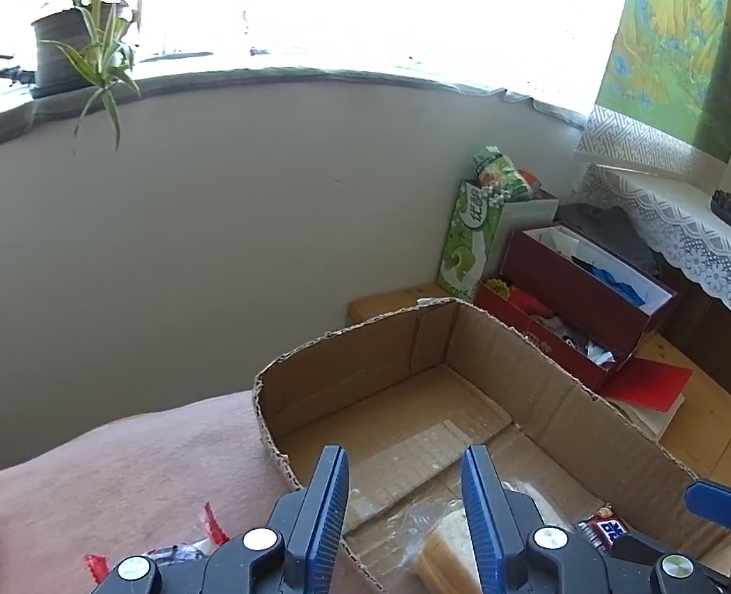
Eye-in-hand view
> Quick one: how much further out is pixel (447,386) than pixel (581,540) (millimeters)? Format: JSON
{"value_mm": 245}
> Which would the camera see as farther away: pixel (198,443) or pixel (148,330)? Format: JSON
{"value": "pixel (148,330)"}
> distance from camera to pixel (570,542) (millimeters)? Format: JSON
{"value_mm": 66}
